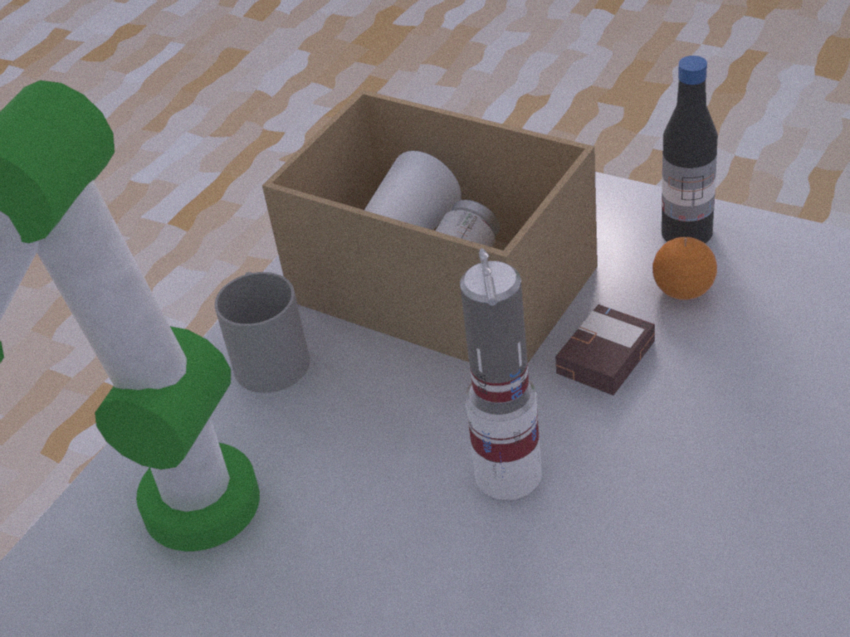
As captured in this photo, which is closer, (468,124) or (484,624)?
(484,624)

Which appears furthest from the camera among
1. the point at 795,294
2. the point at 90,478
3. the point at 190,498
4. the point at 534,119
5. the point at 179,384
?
the point at 534,119

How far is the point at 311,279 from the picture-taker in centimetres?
149.1

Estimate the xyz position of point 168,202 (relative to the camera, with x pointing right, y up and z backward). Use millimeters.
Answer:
(-572, 258, -2939)

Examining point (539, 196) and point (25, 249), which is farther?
point (539, 196)

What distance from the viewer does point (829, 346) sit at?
1.396 metres

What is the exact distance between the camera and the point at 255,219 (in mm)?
2860

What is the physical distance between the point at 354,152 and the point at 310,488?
435mm

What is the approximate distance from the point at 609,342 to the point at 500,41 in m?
2.025

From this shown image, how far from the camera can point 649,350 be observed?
1.420m

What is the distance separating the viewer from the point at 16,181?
1.005m

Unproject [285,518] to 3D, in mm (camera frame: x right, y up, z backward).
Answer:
(-138, -198, -1303)

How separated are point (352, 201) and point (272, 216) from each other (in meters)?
0.158

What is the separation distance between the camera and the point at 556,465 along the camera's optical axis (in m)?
1.315

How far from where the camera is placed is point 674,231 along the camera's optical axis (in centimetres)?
152.7

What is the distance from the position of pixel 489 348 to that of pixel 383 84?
2.127 metres

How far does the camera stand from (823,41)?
3.132m

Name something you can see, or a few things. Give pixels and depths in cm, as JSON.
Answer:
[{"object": "box", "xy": [605, 349], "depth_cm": 138.9}, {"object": "can", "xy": [495, 333], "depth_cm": 115.3}]
